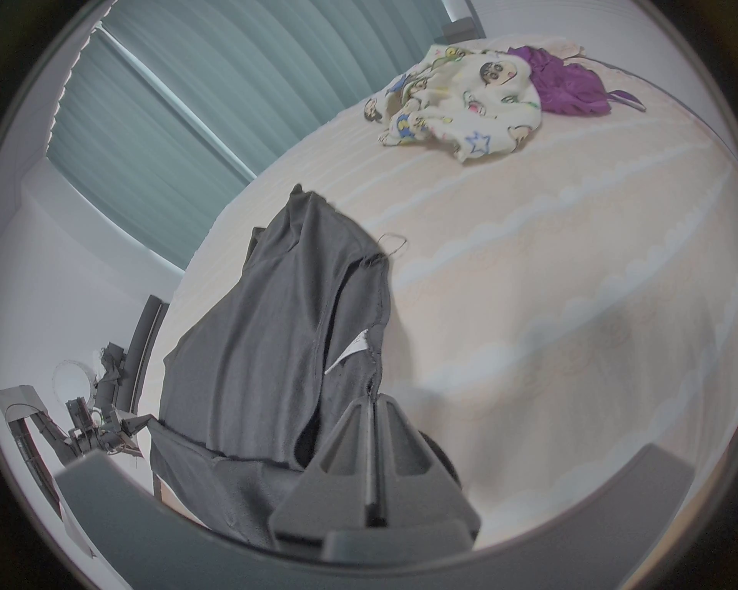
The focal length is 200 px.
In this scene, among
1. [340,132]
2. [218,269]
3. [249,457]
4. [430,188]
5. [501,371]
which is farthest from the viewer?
[340,132]

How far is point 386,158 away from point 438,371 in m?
0.279

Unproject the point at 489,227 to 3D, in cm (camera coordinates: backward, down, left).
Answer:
(-12.4, -4.8, -8.6)

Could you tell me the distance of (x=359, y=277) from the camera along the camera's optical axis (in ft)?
0.503

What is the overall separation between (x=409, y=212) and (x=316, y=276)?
0.339 feet

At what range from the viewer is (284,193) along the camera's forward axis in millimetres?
417

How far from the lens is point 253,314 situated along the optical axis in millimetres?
213

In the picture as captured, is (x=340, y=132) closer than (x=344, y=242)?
No

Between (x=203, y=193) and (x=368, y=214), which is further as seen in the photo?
(x=203, y=193)

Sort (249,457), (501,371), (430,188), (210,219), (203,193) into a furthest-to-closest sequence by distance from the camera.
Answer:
(210,219) → (203,193) → (430,188) → (249,457) → (501,371)

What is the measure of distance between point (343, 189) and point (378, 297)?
19.7 centimetres

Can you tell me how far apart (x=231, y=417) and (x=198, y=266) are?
0.777m

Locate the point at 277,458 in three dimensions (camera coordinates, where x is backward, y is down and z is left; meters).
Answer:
(-0.109, 0.115, 0.065)

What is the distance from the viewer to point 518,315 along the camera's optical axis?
0.092 metres

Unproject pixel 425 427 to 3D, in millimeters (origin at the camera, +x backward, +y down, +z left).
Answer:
(-90, 68, -30)

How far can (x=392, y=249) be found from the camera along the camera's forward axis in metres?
0.159

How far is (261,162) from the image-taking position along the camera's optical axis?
1208 mm

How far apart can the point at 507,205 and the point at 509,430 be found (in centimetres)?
14.7

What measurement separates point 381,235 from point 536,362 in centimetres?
14.8

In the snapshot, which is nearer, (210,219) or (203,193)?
(203,193)

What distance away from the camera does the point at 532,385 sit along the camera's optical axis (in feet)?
0.242

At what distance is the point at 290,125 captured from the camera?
1046mm

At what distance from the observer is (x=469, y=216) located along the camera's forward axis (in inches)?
5.39
